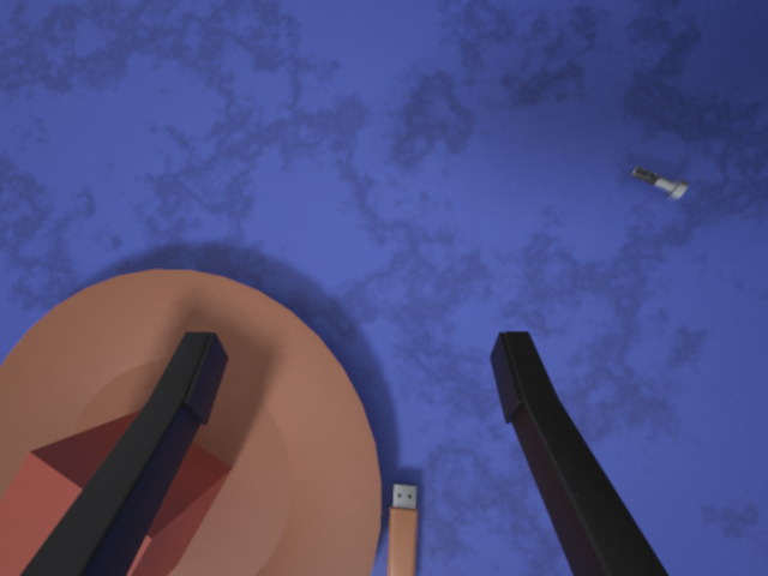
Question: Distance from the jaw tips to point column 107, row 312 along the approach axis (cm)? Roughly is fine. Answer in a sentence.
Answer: Ignoring sideways offset, point column 107, row 312 is ahead of the fingertips along the gripper's axis by 7 cm.

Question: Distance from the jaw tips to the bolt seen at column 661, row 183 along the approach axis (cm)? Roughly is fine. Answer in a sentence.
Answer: Ignoring sideways offset, the bolt seen at column 661, row 183 is ahead of the fingertips along the gripper's axis by 10 cm.

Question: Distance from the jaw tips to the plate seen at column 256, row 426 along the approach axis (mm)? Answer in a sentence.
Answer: Moving straight along its axis, the tool tip reaches the level of the plate seen at column 256, row 426 after 17 mm.

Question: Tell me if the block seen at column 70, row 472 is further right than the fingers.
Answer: no

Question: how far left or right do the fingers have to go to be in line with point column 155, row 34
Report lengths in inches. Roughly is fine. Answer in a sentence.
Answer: Seen from the wrist camera, point column 155, row 34 is offset from the fingertips by 5 in to the left.

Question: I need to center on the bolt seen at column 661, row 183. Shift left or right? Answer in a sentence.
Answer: To line up with the bolt seen at column 661, row 183, the gripper must shift right.

